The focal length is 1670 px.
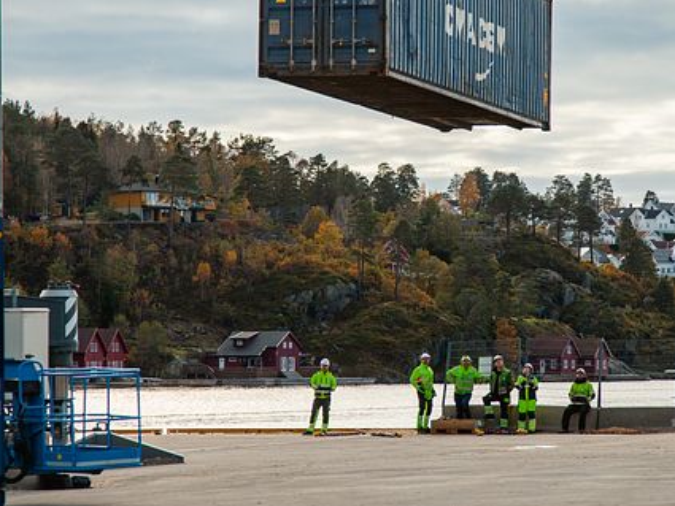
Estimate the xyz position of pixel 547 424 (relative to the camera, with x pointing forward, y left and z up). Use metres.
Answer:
(39.08, -4.91, -4.02)

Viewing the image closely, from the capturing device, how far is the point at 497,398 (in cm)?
3679

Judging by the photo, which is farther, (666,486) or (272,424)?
(272,424)

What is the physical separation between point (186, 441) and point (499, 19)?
16.1 meters

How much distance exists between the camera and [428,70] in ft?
132

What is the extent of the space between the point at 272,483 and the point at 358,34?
16984 mm

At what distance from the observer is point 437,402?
79988 millimetres

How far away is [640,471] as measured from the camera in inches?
914

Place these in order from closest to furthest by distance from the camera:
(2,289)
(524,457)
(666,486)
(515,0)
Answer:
1. (2,289)
2. (666,486)
3. (524,457)
4. (515,0)

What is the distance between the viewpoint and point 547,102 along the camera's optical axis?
48.9 meters

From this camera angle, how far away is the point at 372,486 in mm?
22275

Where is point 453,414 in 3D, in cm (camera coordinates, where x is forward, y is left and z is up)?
(4020, -279, -390)

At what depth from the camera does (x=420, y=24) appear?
39677mm

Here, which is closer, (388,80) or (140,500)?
(140,500)

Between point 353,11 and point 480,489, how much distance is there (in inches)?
747

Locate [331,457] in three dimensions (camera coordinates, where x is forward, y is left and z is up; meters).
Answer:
(28.40, 0.10, -3.46)

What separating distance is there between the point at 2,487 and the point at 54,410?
20.2ft

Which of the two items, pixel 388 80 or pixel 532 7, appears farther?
pixel 532 7

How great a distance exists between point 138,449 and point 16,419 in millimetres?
2186

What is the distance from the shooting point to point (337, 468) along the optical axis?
84.5ft

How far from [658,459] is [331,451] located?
22.5ft

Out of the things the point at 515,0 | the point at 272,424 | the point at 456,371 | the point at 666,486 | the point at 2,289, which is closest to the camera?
the point at 2,289

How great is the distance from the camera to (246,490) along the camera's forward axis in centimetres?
2216
